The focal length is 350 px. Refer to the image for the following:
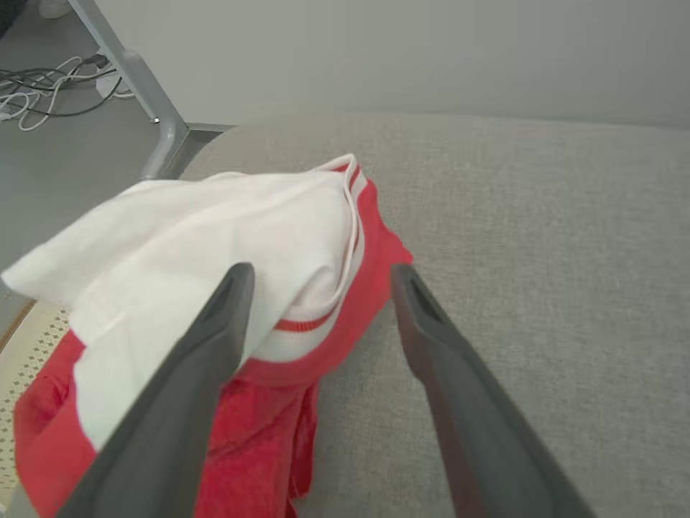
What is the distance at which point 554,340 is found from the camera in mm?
167

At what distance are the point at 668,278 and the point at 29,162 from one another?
4.115 ft

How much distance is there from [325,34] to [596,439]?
53.2 centimetres

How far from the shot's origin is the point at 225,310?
0.267 ft

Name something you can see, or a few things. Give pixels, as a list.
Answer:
- table leg (154, 108)

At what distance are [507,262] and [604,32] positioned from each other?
1.297 feet

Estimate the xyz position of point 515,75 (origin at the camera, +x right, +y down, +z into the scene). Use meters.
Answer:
(0.230, -0.246, 0.469)

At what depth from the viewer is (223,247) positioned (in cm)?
12.5

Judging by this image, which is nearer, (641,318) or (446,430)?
(446,430)

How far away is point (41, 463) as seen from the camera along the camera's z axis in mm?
117

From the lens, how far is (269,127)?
0.991 ft

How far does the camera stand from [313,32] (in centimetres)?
48.4

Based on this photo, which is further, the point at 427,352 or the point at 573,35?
the point at 573,35

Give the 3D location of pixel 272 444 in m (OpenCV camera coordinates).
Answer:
(-0.026, 0.067, 0.126)

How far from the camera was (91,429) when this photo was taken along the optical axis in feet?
0.35

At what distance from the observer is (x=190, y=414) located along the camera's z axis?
0.203 ft

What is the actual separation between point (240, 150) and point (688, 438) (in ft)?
1.04

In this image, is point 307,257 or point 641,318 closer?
point 307,257
